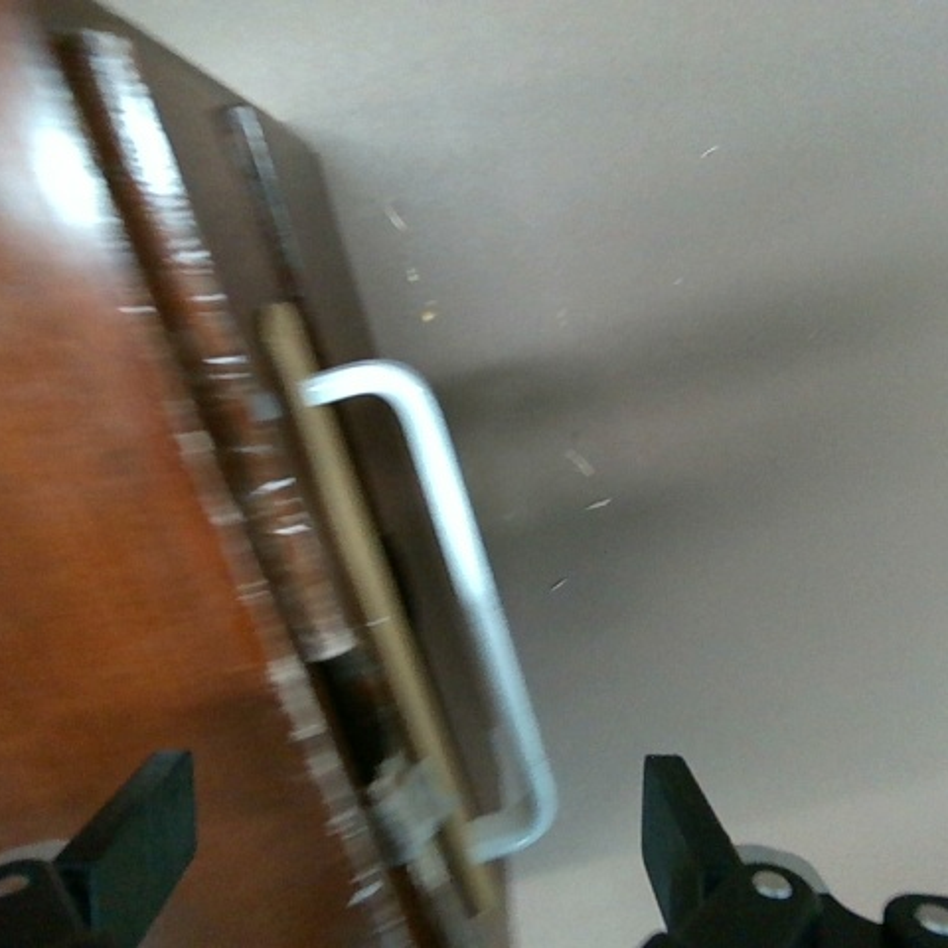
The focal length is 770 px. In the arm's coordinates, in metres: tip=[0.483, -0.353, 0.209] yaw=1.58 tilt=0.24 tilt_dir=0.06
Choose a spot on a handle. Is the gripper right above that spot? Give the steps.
Handle: at (467, 573)
Where the gripper would land: (440, 462)
Error right in the picture ≈ 0.012 m
Error up in the picture ≈ 0.010 m (measured in the arm's xy plane; from this camera angle, the point appears below the landing spot)
Picture right, in the arm's axes = (cos(yaw), sin(yaw)) = (cos(1.58), sin(1.58)) = (-0.009, 1.000)
Picture up, in the arm's axes = (-sin(yaw), cos(yaw)) = (-1.000, -0.009)
Move = error right × picture right + error up × picture up = 0.012 × (-0.009, 1.000) + 0.010 × (-1.000, -0.009) = (-0.010, 0.012) m
Goal = tip + move = (0.483, -0.353) + (-0.010, 0.012) = (0.473, -0.341) m
Length of the move = √((-0.010)² + 0.012²) = 0.016 m
Lined up (within 0.02 m)? 0.016 < 0.02, so yes
